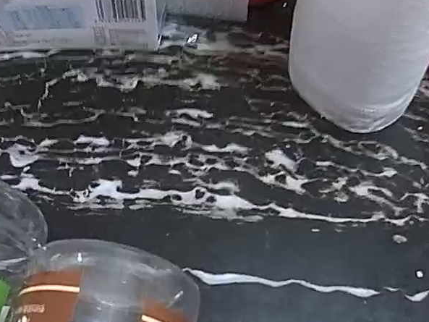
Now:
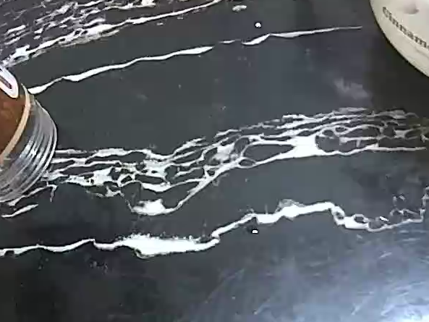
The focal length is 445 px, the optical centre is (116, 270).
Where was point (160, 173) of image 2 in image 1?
out of view
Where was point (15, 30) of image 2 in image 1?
[92, 143]
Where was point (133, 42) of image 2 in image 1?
[281, 245]
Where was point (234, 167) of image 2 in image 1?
out of view
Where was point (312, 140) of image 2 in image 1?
out of view
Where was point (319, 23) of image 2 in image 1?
out of view
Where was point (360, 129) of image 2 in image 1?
out of view
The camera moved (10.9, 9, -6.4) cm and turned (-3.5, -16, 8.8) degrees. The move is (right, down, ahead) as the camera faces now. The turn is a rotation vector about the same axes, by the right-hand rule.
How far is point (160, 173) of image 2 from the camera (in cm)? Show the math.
Match in image 1: out of view, so can't triangulate
Estimated depth: about 18.6 cm
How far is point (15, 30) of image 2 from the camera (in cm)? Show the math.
Match in image 1: (92, 143)
Lens distortion: too large to triangulate
Estimated depth: about 27.8 cm
